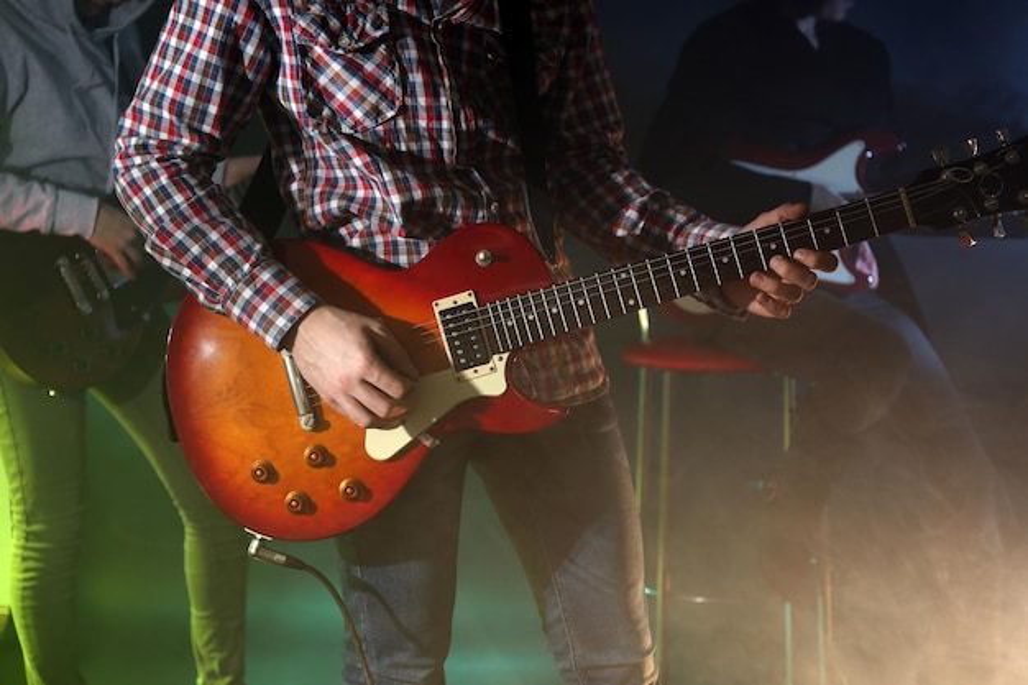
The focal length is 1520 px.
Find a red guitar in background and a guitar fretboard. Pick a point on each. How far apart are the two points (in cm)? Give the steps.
Red guitar in background: at (833, 178), depth ≈ 190.6 cm
Guitar fretboard: at (675, 275), depth ≈ 148.8 cm
Offset in the image plane ≈ 27.9 cm
Depth offset = 190.6 − 148.8 = 41.8 cm
Straight-line distance = √(offset in the image plane² + depth offset²) = √(27.9² + 41.8²) = 50.3 cm
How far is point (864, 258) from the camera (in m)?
1.914
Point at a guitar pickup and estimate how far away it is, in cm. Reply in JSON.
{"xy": [463, 335], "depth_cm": 149.5}
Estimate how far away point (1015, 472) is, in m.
1.872
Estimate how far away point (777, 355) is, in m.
1.938
